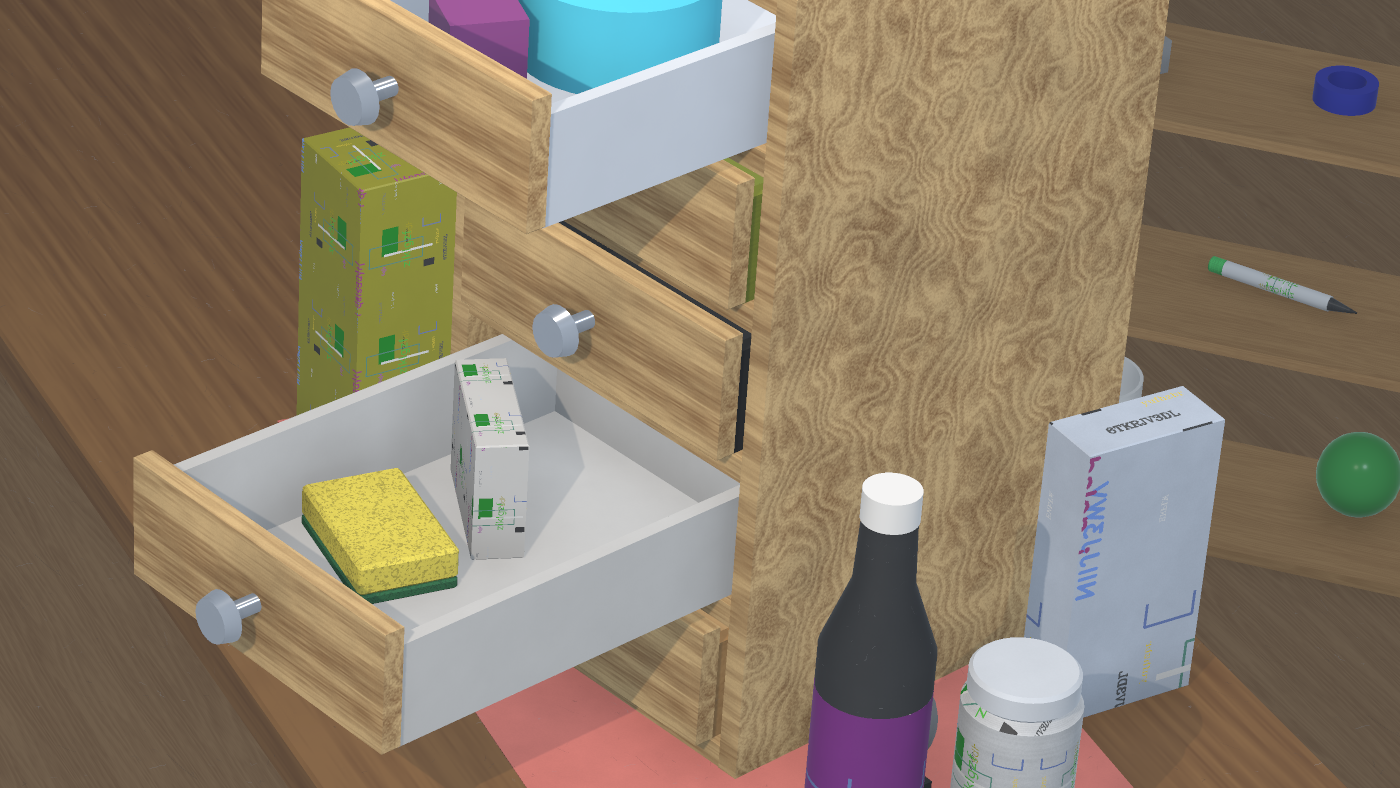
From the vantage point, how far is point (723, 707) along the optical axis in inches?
96.71

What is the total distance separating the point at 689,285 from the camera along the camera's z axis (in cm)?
234.6

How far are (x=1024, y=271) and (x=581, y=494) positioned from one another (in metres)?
0.27

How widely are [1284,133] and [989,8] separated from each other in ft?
4.79

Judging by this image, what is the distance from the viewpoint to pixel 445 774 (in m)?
2.46

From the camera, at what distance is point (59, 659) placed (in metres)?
3.72

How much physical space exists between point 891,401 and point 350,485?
0.940 ft

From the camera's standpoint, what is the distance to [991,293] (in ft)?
8.01

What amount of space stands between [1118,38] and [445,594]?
0.45 meters

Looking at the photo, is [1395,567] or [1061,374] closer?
[1061,374]

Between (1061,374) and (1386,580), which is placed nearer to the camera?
(1061,374)

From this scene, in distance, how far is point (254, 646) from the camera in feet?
7.70

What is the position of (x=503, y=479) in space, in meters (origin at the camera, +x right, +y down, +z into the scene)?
(-0.101, 0.044, 2.419)

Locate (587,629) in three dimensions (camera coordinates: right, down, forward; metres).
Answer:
(-0.057, 0.119, 2.364)

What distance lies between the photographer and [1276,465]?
4.07 metres

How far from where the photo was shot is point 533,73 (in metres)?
2.34

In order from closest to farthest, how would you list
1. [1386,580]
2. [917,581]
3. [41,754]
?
[917,581], [41,754], [1386,580]
